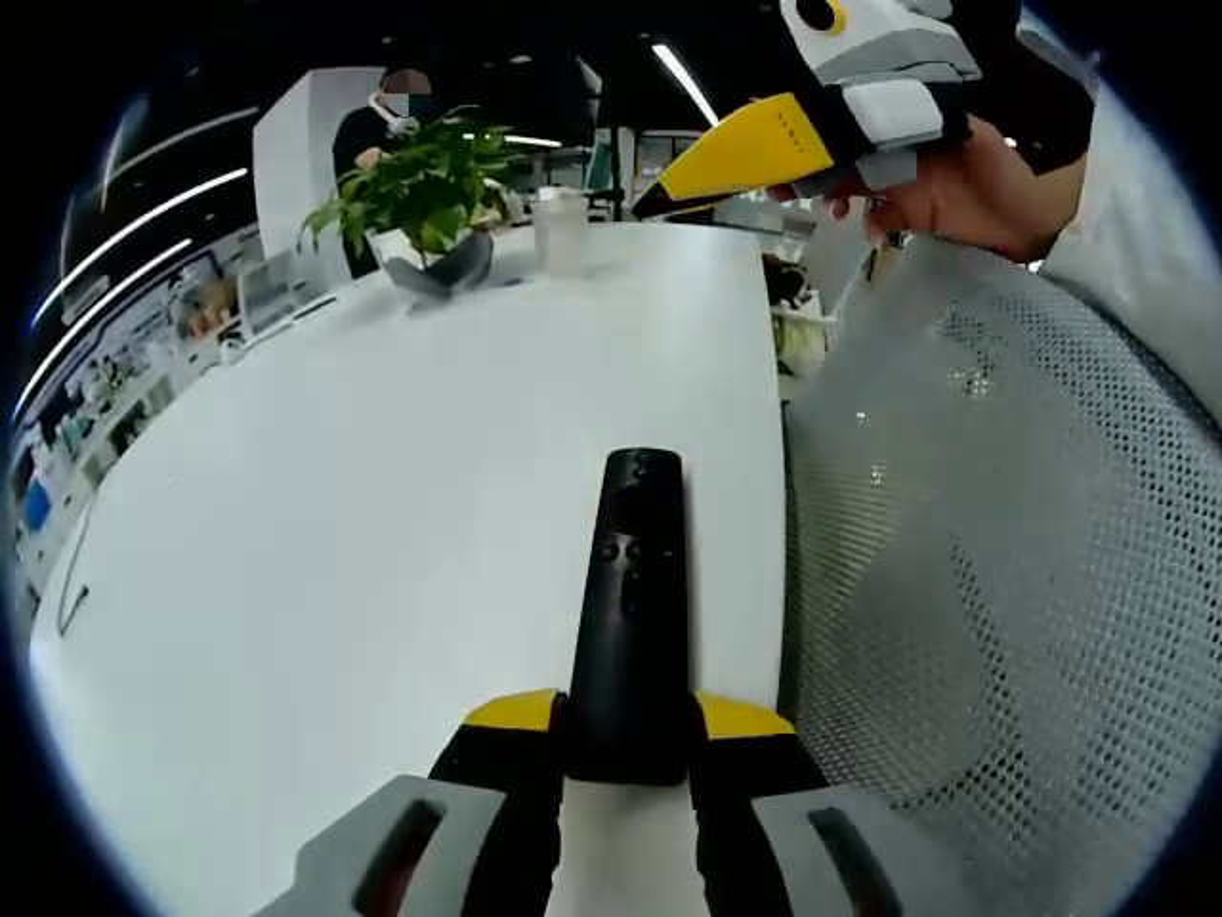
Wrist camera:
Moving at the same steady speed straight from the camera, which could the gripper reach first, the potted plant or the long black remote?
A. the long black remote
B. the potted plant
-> A. the long black remote
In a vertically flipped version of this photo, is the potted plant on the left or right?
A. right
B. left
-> B. left
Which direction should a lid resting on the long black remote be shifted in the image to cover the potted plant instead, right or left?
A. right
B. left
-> B. left
